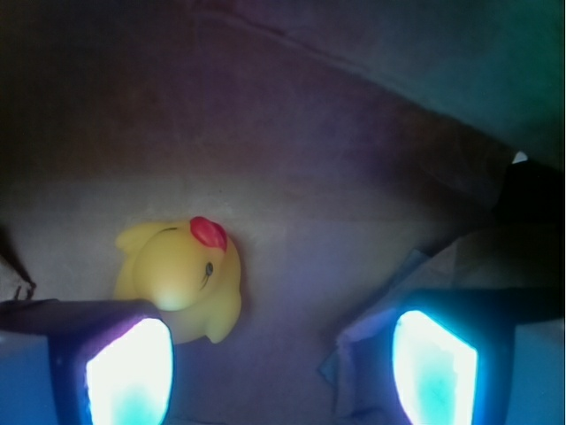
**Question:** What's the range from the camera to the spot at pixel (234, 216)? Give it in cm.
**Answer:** 8.8 cm

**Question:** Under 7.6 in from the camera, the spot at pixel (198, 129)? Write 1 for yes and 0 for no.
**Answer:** 1

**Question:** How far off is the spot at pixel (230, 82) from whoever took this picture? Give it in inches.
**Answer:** 3.6 in

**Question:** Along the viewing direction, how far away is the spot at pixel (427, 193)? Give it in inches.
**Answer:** 3.5 in

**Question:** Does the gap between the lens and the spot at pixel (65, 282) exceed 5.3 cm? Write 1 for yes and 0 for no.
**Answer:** 1

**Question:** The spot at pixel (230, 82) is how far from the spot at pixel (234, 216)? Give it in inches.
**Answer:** 1.7 in

